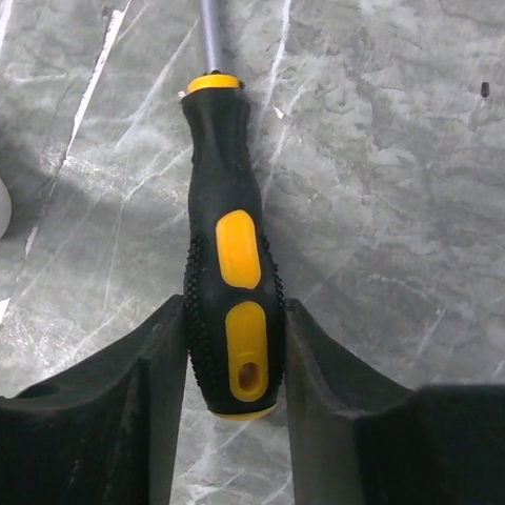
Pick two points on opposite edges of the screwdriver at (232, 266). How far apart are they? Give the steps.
Real size: about 10.1 cm
Edges: (227, 74), (236, 419)
Size in the image = sqrt((236 - 227)^2 + (419 - 74)^2) = 345 px
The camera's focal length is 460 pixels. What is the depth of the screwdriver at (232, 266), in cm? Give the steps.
Depth = focal length * real size / size in the image = 460 * 10.1 / 345 = 13.5 cm
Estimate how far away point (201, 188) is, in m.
0.135
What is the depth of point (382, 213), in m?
0.147
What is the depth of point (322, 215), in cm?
15.0
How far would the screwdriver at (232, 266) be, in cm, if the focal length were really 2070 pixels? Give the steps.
Depth = focal length * real size / size in the image = 2070 * 10.1 / 345 = 60.6 cm
